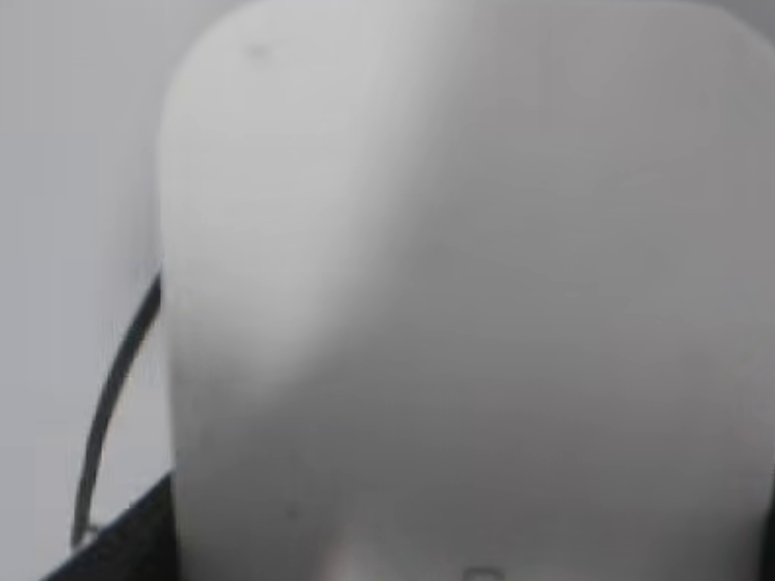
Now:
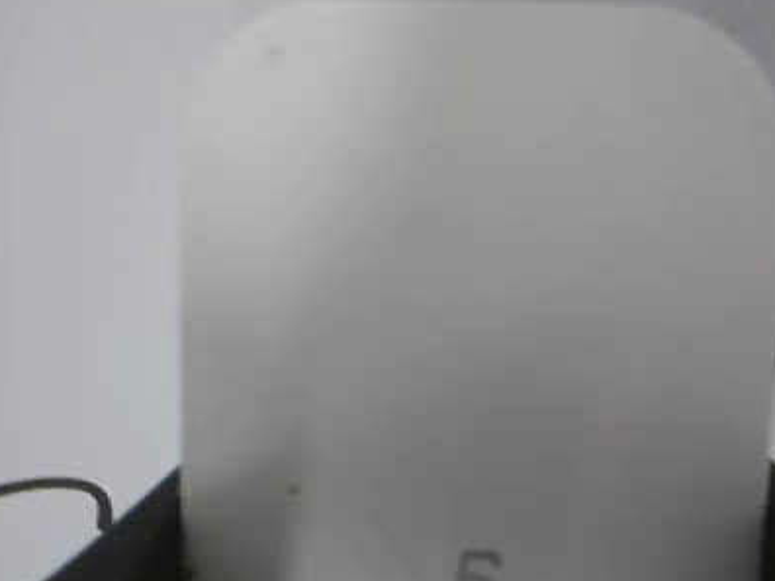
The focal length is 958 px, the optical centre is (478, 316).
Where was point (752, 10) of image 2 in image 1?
out of view
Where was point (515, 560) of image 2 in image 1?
moved
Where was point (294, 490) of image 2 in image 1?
moved
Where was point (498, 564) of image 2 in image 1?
moved
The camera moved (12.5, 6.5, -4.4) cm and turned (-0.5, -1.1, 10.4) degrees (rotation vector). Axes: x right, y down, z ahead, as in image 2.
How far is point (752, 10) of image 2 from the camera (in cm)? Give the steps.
Match in image 1: out of view, so can't triangulate
Depth by eye ≈ 20.6 cm
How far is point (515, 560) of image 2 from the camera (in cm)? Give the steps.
Match in image 1: it moved, so can't triangulate
Depth by eye ≈ 9.8 cm
